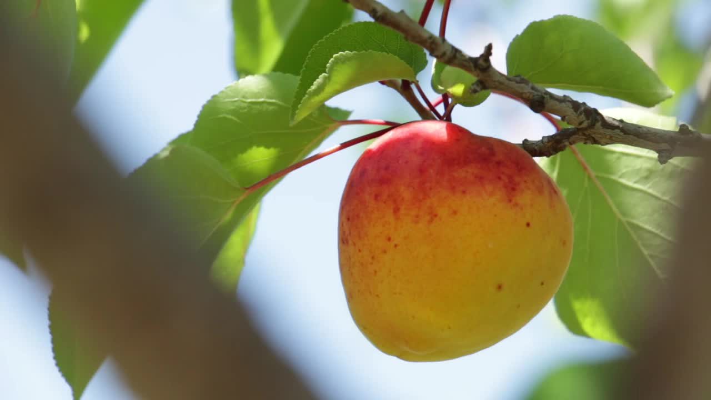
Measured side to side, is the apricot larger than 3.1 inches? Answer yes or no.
No.
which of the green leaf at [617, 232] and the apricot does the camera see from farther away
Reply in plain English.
Between the green leaf at [617, 232] and the apricot, the object deeper in the scene is the green leaf.
